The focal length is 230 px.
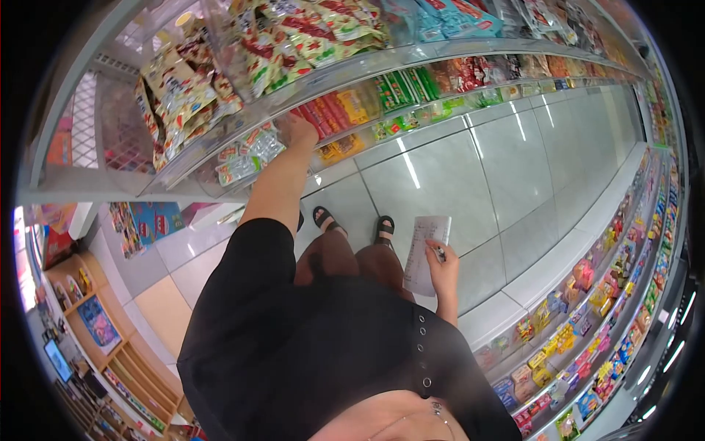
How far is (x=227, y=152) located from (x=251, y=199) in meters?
0.409

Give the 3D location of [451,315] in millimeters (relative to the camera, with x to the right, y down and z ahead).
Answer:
(197, 193, 430)

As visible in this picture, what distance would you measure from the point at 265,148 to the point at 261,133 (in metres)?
0.043

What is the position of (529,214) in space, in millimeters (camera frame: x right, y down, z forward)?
(1229, -82, 1292)

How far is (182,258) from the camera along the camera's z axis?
113.6 cm

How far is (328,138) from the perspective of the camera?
593mm

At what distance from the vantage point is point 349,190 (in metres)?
1.241

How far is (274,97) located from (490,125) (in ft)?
4.751

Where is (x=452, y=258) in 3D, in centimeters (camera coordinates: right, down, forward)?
(19.9, 7.0, 45.1)

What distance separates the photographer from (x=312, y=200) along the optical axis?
122.9 centimetres

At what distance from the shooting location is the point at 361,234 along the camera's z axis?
4.221 ft

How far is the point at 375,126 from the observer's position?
83.6 cm

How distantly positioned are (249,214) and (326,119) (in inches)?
16.99

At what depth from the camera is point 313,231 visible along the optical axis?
3.905 feet

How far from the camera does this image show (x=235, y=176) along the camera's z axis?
0.578 m

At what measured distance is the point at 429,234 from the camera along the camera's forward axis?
0.515m

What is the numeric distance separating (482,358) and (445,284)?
1118 mm
